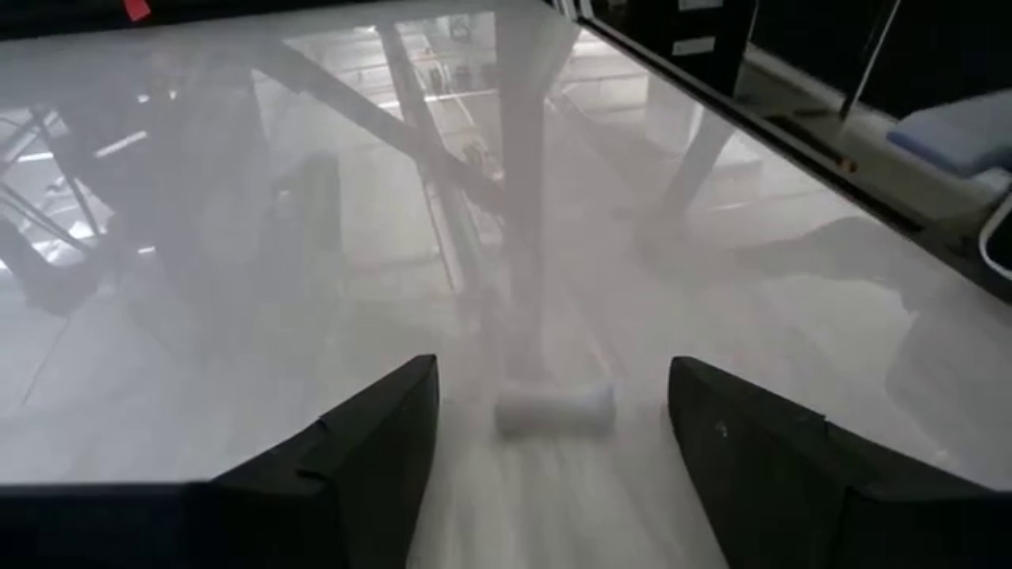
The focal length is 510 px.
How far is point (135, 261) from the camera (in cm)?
15.2
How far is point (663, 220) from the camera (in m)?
0.16
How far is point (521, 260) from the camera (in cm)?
14.6
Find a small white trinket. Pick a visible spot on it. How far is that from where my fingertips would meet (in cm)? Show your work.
Where the fingertips would meet: pixel (558, 378), depth ~ 11.0 cm
Small white trinket: pixel (554, 410), depth ~ 10.7 cm
Forward = object depth - fingertip depth = 10.7 - 11.0 = -0.3 cm
Right of the fingertips ~ -0.1 cm
Down from the fingertips ~ 0.6 cm
Distance = sqrt(forward**2 + right**2 + down**2) = sqrt((-0.3)**2 + (-0.1)**2 + 0.6**2) = 0.7 cm
